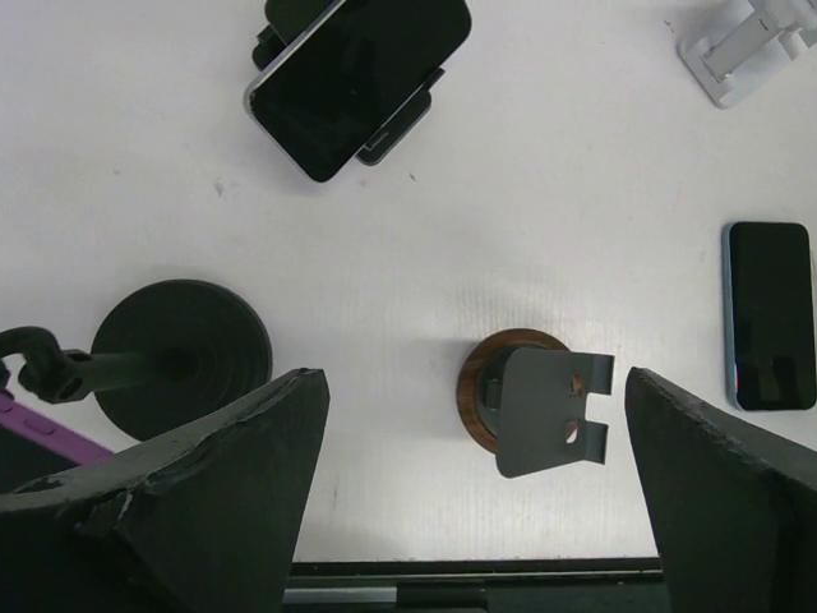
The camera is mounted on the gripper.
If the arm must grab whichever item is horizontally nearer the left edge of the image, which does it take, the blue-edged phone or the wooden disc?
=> The wooden disc.
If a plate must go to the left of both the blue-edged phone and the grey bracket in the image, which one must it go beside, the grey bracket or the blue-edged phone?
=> The grey bracket.
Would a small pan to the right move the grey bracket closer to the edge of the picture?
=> No.
